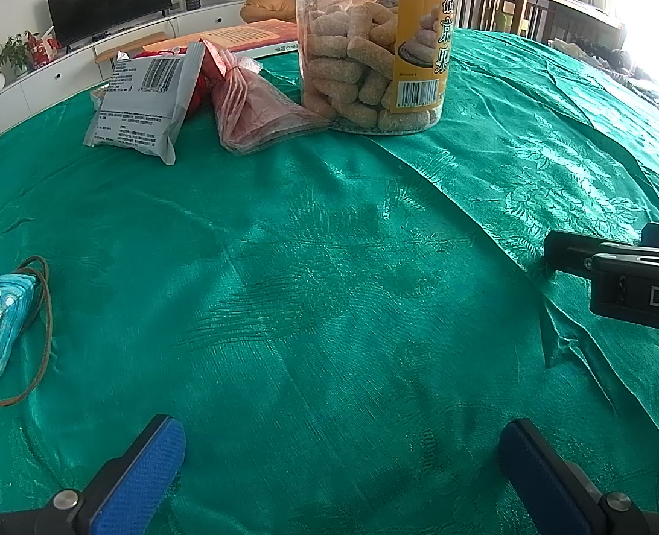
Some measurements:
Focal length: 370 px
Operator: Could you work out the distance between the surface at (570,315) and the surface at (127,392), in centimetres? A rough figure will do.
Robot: 19 centimetres
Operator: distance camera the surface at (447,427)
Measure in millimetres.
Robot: 109 millimetres
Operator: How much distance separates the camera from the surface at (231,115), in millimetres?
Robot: 231 millimetres
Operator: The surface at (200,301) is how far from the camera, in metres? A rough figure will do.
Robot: 0.15 metres
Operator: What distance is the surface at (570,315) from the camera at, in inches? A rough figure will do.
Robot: 5 inches
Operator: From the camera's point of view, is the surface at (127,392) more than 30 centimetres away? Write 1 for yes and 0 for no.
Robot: 0
